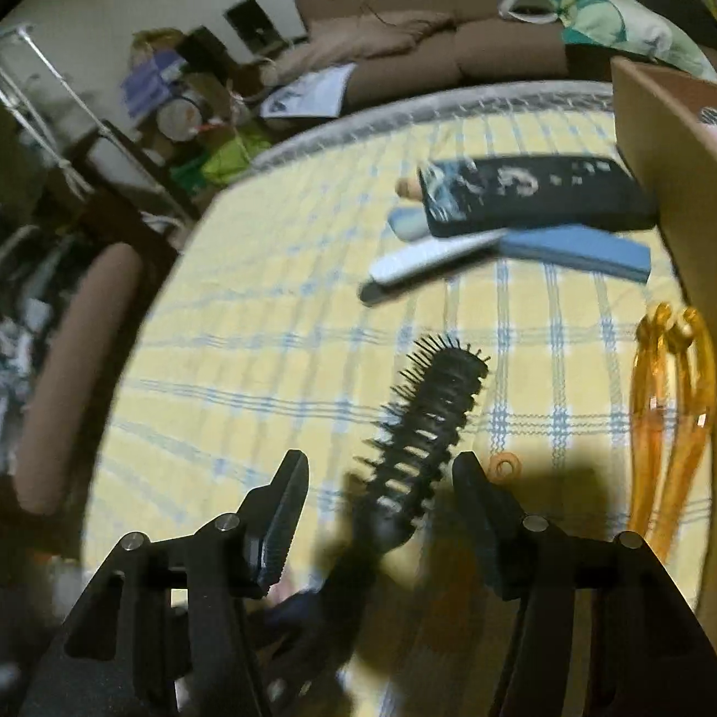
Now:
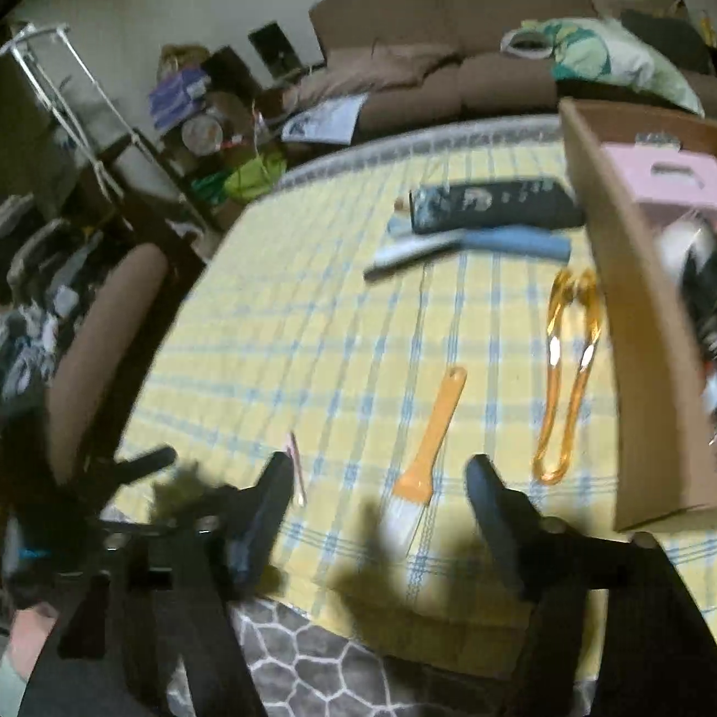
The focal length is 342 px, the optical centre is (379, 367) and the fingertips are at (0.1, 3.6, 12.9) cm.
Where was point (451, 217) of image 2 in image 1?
[484, 206]
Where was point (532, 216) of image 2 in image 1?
[591, 211]
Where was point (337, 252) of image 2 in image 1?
[321, 257]
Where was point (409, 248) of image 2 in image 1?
[426, 252]
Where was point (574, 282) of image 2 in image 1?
[676, 323]
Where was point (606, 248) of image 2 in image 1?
[704, 263]
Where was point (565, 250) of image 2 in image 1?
[644, 265]
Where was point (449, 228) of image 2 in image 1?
[482, 224]
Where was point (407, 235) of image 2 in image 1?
[421, 233]
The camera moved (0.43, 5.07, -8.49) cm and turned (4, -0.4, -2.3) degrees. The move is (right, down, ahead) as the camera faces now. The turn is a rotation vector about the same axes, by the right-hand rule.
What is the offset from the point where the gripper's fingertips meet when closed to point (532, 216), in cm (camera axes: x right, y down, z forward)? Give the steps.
In image 1: (591, 211)
Lens distortion: too large to triangulate
Estimated depth ≈ 24.6 cm
Right of the camera ≈ 12.9 cm
Down from the camera ≈ -12.7 cm
From the fingertips = (right, down, depth) − fingertips = (12.9, -12.7, 24.6) − (0.1, 3.6, 12.9) = (12.8, -16.3, 11.7) cm
Between the fingers? no
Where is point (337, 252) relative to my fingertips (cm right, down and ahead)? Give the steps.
In image 1: (321, 257)
Lens distortion: small
Without the rotation = (321, 257) rotated by (-4, 0.4, 2.3) degrees = (328, 281)
Shift in y = 281 − 252 = 29 px
Pixels from centre = 281 − 367 = -86 px
Depth = (focal length × move down − pixels from centre × move ahead) ÷ shift = (342 × 5.07 − (-86) × (-8.49)) ÷ 29 = (1733.94 − 730.14) ÷ 29 = 1003.8 ÷ 29 = 34.6 cm
Right of the camera ≈ -4.5 cm
Down from the camera ≈ -12.2 cm
From the fingertips = (right, down, depth) − fingertips = (-4.5, -12.2, 34.6) − (0.1, 3.6, 12.9) = (-4.6, -15.8, 21.7) cm
Between the fingers? no
